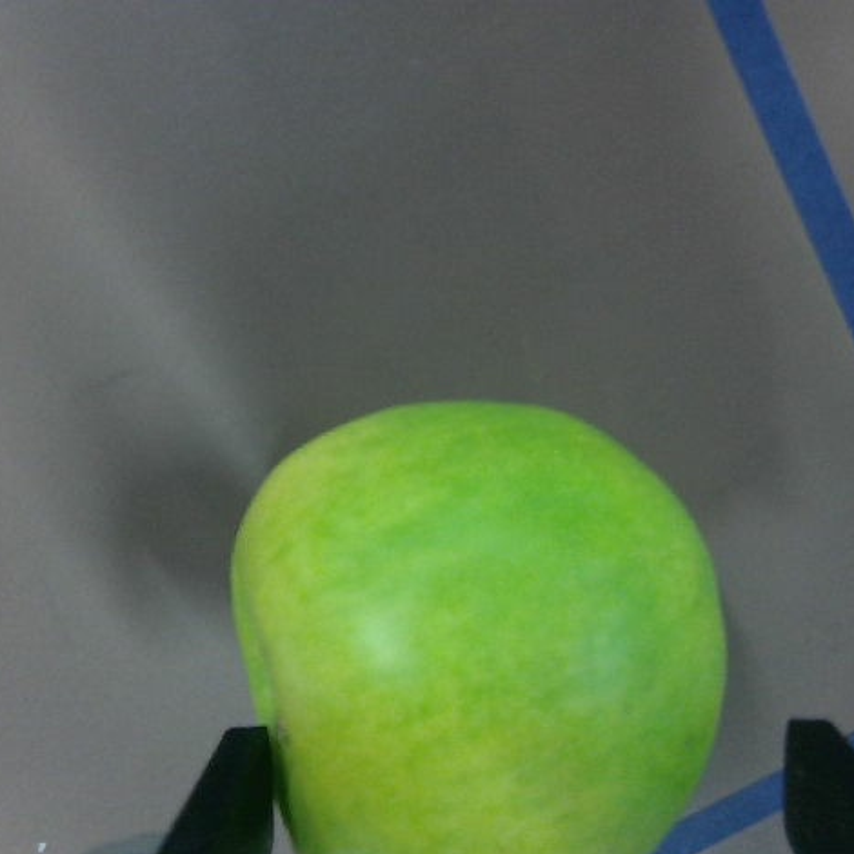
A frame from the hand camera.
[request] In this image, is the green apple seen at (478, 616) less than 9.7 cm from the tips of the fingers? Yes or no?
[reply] Yes
